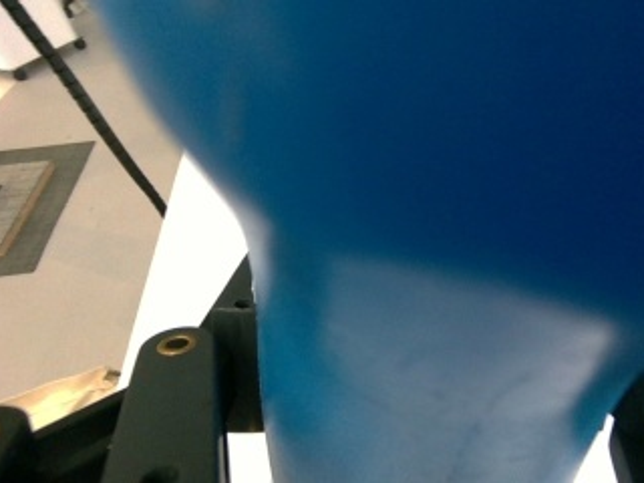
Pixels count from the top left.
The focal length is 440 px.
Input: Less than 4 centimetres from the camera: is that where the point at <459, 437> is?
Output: no
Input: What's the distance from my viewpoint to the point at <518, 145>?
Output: Roughly 3.8 centimetres.
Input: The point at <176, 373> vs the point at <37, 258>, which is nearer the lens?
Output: The point at <176, 373> is closest.
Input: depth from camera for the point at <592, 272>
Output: It's 4.5 centimetres away.
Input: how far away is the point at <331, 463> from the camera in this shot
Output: 7.6 centimetres, roughly.
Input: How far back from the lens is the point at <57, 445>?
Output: 6.6 centimetres.
